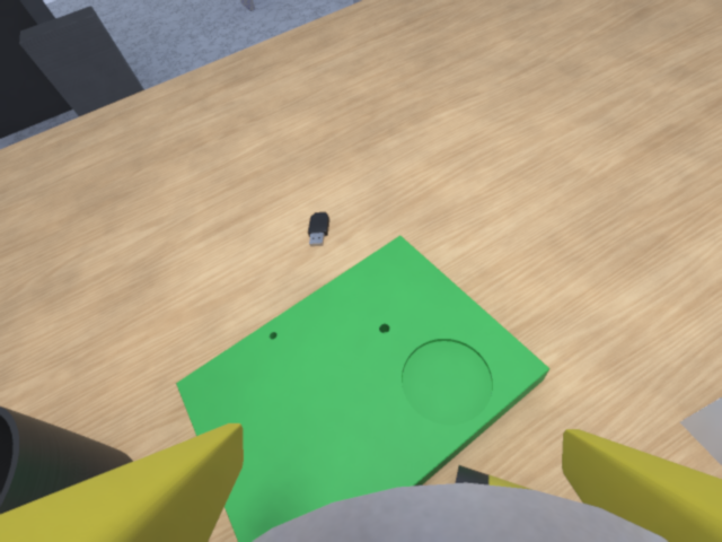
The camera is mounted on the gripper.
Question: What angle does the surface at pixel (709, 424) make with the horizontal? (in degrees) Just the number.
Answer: 90

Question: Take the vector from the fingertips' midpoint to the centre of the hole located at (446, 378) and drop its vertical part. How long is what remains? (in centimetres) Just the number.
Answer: 6.4

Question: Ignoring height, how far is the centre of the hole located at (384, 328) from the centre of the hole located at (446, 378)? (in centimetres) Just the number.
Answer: 5.2

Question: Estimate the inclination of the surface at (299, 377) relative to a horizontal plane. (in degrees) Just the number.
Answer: 0

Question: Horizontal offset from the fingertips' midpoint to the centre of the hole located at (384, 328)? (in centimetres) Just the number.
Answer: 9.8

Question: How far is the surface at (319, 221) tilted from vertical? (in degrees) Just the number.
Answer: 90

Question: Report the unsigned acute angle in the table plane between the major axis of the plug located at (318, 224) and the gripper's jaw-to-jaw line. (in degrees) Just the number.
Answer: 88

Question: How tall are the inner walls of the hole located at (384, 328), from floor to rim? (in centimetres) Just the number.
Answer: 1.2

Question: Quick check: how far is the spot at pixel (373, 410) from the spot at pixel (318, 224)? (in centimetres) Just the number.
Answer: 17.9

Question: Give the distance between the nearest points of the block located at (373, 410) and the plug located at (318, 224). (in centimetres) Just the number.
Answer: 5.0

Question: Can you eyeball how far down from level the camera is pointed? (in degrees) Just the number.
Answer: 53

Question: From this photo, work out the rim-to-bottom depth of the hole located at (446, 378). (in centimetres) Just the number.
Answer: 0.4

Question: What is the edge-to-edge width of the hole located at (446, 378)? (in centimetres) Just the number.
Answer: 5.4

